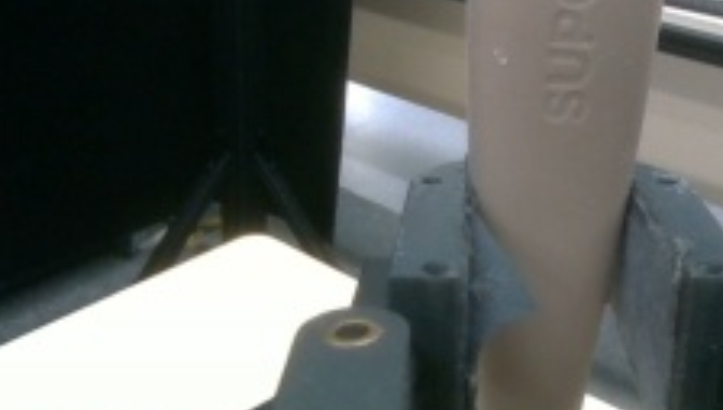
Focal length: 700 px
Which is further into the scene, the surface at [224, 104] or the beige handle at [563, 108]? The surface at [224, 104]
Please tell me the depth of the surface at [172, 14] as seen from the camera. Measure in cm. 144.9 centimeters
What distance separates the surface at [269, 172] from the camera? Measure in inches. 63.8 inches
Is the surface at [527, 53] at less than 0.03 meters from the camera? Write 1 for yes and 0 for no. 0
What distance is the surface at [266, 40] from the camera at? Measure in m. 1.502 meters
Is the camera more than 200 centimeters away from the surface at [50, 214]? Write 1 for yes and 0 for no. 0
